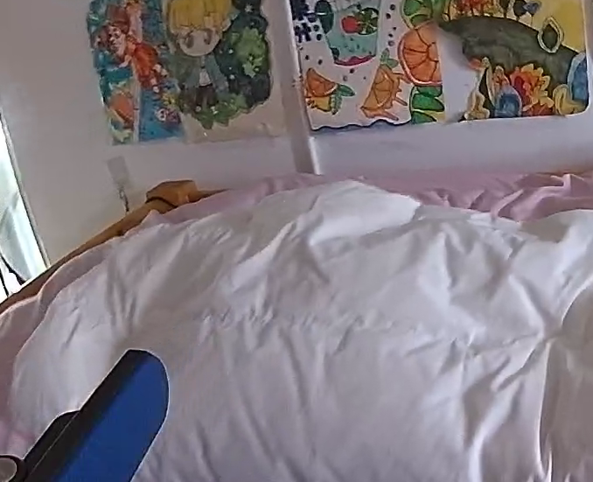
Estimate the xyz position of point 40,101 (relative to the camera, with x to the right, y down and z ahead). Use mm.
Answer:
(-708, -354, 1304)

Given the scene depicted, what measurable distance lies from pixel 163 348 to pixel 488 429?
0.758 feet

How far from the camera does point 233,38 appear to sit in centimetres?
99.7

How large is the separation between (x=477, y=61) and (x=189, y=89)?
0.593 meters

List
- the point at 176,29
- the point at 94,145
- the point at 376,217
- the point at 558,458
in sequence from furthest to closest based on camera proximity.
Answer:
the point at 94,145
the point at 176,29
the point at 376,217
the point at 558,458

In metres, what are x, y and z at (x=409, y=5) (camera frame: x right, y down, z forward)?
(0.185, -0.403, 0.839)

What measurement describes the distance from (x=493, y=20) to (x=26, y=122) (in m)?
1.241

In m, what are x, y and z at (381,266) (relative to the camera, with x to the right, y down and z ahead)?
(0.059, 0.018, 0.368)

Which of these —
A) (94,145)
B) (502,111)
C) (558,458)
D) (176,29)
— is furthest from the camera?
(94,145)

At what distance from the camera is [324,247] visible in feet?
1.295

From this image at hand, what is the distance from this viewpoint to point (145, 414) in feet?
0.356

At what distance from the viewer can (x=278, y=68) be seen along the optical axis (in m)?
0.984

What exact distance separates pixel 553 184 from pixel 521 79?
0.194 meters

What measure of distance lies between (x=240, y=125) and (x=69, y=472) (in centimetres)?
103.2

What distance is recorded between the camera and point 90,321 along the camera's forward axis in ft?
1.459

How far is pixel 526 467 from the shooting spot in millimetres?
252

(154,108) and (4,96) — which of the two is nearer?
(154,108)

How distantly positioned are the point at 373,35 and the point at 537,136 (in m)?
0.340

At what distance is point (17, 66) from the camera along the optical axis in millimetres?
1291

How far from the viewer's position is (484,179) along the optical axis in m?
0.846

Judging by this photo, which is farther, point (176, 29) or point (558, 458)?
point (176, 29)

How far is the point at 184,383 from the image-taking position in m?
0.349

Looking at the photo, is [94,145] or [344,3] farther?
[94,145]
